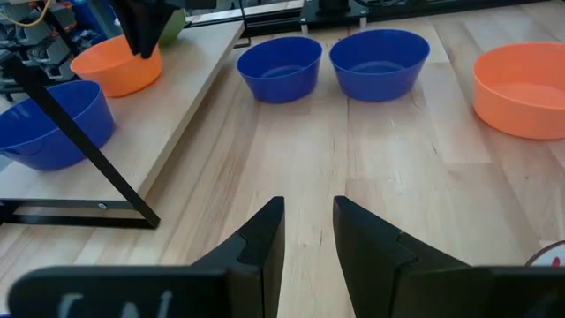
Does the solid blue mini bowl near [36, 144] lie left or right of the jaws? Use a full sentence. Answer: The solid blue mini bowl near [36, 144] is positioned to the gripper's left.
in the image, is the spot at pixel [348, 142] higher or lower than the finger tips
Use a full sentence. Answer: In the image, the spot at pixel [348, 142] appears higher than the finger tips.
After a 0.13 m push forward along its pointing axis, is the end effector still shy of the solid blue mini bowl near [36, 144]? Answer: Yes
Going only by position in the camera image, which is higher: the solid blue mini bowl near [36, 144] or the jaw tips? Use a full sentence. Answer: The solid blue mini bowl near [36, 144] is higher in the camera image.
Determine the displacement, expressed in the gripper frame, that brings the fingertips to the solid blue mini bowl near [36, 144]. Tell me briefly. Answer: You'd move 0.249 m left, 0.021 m down and 0.164 m forward.
